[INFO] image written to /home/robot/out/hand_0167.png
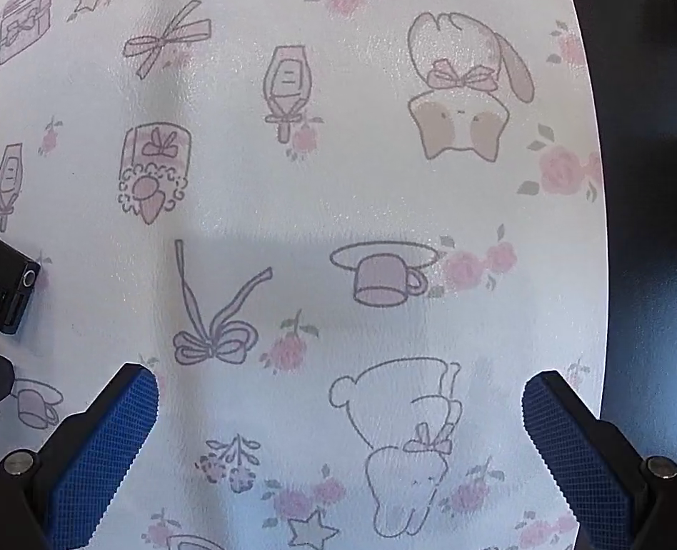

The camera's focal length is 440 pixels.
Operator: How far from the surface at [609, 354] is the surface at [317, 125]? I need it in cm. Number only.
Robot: 14.1
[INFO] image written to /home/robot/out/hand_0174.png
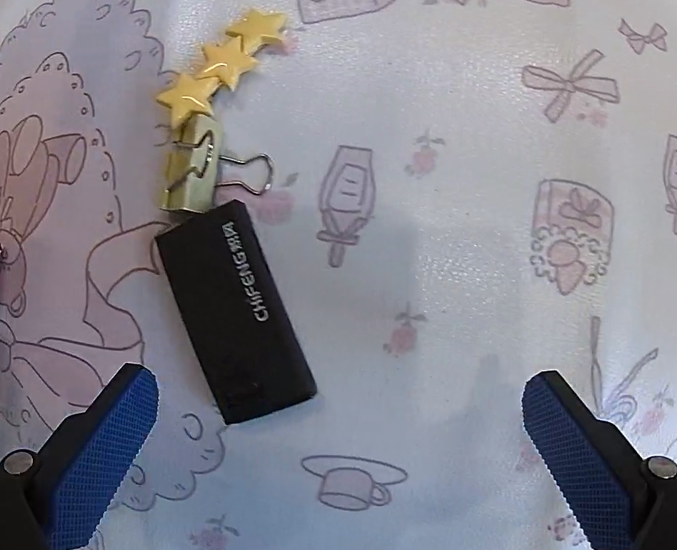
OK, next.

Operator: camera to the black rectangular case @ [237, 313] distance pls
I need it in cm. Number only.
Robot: 15.1
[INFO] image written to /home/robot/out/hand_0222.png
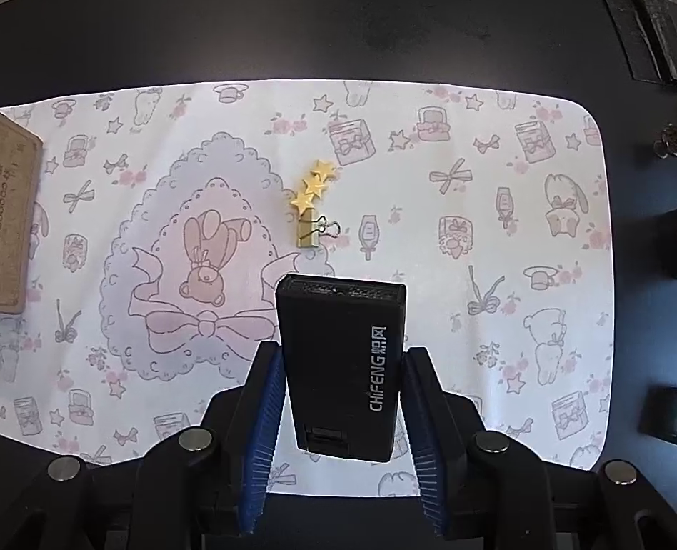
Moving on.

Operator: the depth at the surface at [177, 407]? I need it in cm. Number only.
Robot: 38.0
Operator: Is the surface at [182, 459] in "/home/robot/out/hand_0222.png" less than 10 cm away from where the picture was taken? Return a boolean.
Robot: True
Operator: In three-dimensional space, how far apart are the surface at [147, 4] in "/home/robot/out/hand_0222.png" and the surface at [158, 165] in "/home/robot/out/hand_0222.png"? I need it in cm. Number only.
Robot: 22.3
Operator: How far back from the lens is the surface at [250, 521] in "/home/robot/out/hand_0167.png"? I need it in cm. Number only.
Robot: 14.8
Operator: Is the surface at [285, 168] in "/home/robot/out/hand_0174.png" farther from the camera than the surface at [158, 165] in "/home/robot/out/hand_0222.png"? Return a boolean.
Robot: False
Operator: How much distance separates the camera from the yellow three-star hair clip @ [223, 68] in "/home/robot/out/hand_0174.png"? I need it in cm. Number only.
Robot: 15.4
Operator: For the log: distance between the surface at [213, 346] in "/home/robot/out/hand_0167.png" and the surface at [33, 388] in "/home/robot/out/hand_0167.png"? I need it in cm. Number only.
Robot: 9.0
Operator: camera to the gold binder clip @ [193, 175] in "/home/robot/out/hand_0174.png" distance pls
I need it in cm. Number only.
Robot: 15.2
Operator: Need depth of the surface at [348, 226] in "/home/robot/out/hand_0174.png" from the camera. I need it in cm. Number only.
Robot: 15.3
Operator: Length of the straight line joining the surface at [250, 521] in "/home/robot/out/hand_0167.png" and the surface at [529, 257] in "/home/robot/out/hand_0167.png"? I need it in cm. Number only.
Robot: 14.4
